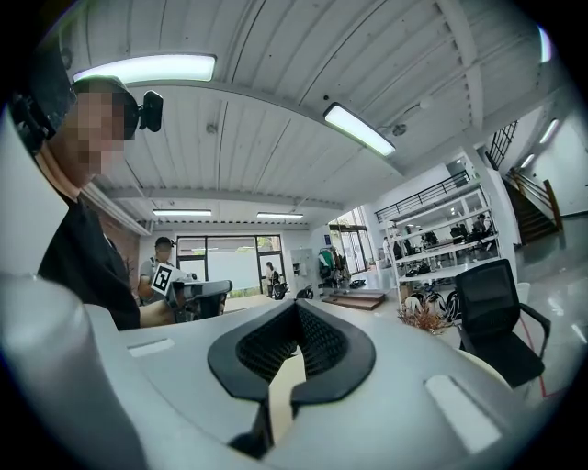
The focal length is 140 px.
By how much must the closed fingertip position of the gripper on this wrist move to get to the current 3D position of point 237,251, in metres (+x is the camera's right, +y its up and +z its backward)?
(-1.941, -0.626, -4.348)

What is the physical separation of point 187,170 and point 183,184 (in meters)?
0.426

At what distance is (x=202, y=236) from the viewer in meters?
4.026

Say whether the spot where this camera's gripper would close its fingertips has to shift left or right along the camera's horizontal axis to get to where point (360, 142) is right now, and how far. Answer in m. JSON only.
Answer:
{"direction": "right", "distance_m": 0.896}

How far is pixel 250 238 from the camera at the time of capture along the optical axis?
15.641 ft

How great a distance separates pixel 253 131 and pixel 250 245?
3829 millimetres

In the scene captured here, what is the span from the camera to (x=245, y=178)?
91.17 inches

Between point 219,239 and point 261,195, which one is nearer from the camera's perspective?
point 261,195

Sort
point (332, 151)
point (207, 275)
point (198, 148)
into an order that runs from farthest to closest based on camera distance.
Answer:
point (207, 275) > point (332, 151) > point (198, 148)

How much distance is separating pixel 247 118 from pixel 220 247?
3950mm

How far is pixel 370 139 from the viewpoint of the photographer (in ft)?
4.378

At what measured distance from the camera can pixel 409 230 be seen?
7.708ft

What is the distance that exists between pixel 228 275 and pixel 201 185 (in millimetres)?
2980

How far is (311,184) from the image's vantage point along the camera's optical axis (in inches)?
113.66

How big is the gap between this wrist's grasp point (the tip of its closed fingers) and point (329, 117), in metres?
1.496

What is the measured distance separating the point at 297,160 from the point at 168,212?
2.666 m

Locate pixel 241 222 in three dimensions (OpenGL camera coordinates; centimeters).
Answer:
(-178.4, 30.9, -439.9)

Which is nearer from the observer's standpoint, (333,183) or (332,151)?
(332,151)

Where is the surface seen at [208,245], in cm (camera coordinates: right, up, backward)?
(-280.9, -44.1, -403.4)

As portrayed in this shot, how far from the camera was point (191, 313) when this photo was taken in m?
0.256

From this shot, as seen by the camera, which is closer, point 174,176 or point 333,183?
point 174,176

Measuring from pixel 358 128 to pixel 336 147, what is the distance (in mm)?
755

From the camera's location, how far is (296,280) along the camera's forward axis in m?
4.407

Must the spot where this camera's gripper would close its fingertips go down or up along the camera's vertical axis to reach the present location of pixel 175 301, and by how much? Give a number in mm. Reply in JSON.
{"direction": "down", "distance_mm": 101}

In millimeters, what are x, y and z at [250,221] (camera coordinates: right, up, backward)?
(-1494, 342, -4486)

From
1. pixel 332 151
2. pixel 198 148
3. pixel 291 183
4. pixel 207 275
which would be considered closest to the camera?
pixel 198 148

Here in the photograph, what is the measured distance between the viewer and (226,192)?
8.358ft
